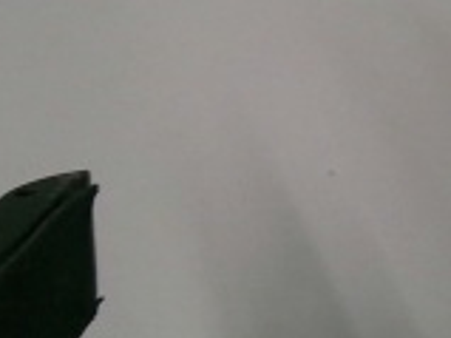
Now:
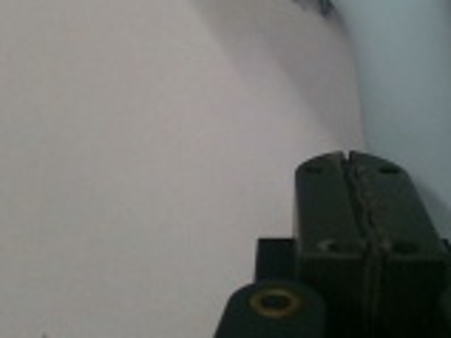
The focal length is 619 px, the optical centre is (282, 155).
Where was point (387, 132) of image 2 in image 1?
moved
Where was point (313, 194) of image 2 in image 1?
on the gripper
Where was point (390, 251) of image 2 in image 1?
on the gripper
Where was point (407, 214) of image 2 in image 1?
on the gripper
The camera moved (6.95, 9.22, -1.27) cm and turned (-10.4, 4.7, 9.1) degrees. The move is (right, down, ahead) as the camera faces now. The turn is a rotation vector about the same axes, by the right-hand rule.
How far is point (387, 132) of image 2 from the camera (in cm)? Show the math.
Match in image 1: it moved, so can't triangulate
Depth ≈ 9.9 cm
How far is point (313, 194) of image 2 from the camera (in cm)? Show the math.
Match in image 1: it moves with the camera, so can't triangulate
Depth ≈ 8.8 cm
